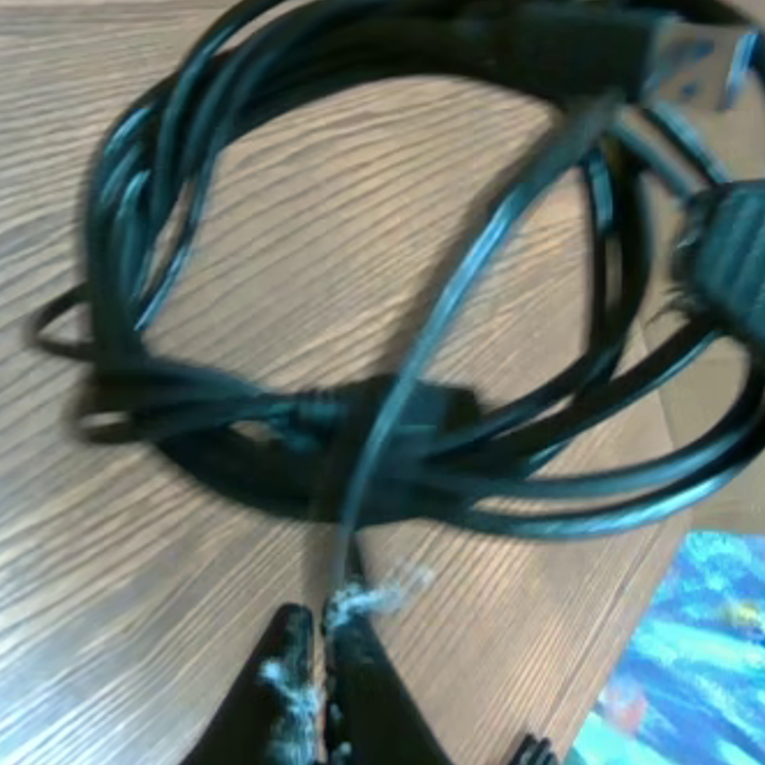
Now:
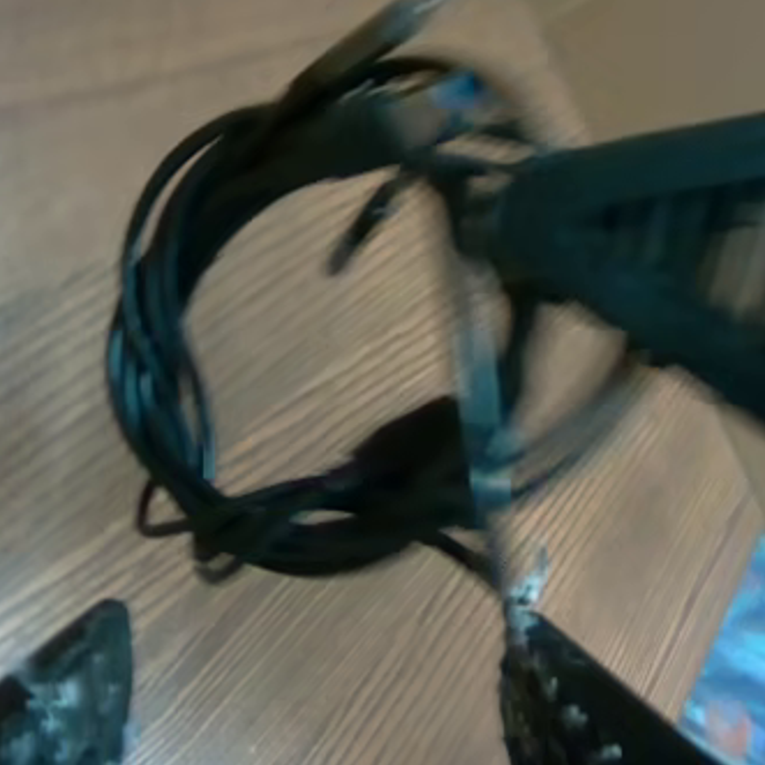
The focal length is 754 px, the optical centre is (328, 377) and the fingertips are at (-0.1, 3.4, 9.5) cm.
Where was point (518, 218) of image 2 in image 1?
[721, 247]
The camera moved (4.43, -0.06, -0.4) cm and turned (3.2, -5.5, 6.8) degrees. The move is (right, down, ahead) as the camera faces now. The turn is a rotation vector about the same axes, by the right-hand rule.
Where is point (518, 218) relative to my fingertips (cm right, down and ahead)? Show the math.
Match in image 1: (721, 247)
Lens distortion: small
Without the rotation = (721, 247) rotated by (-3.2, 5.5, -6.8) degrees = (796, 232)
Shift in x = 796 - 518 = 278 px
Pixels from centre = 796 - 328 = 468 px
Depth = (focal length · move right - pixels from centre · move ahead) / shift = (754 · 4.43 - 468 · (-0.4)) / 278 = (3340.22 - (-187.2)) / 278 = 3527.42 / 278 = 12.7 cm
Right of the camera = (x - centre x) · depth / focal length = (518 - 328) · 12.7 / 754 = 3.2 cm
Down from the camera = (y - centre y) · depth / focal length = (218 - 377) · 12.7 / 754 = -2.7 cm
From the fingertips = (right, down, depth) - fingertips = (3.2, -2.7, 12.7) - (-0.1, 3.4, 9.5) = (3.3, -6.1, 3.2) cm
Would closing now pinch that exact spot? no
